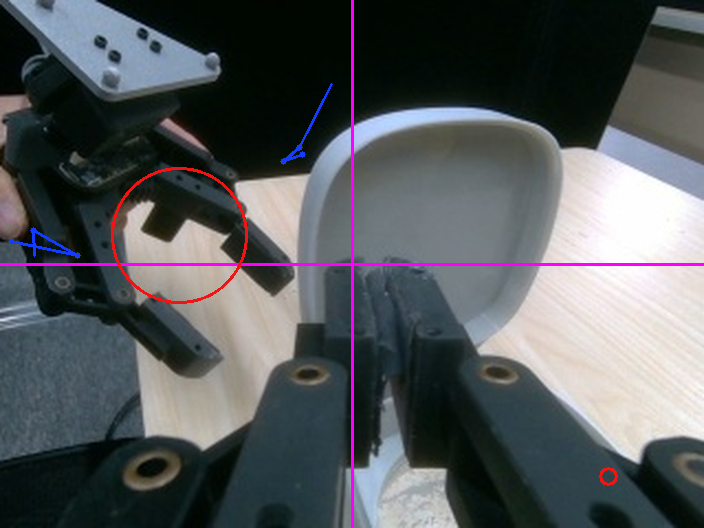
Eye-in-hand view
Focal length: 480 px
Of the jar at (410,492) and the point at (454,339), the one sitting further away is the jar at (410,492).
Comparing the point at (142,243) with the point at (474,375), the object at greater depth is the point at (142,243).
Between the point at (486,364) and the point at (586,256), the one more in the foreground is the point at (486,364).
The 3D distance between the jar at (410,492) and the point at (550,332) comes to 16.9 cm.
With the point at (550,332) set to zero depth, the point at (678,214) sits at 17.9 cm.
